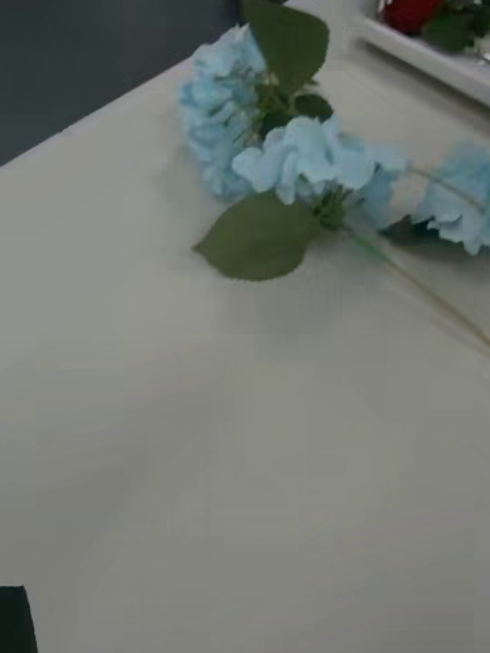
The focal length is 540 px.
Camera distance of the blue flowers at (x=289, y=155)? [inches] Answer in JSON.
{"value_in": 16.2}
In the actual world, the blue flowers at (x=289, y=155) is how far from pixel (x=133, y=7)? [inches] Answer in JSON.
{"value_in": 84.9}
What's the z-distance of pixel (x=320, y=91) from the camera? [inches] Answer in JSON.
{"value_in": 25.4}
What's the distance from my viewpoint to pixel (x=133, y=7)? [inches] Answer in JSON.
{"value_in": 85.6}
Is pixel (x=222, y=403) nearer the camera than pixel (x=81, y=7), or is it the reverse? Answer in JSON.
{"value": "pixel (x=222, y=403)"}
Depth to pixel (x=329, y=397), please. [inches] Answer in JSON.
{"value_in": 16.2}
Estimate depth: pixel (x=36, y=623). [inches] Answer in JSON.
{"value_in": 12.1}
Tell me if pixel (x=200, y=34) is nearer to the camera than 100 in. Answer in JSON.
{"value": true}
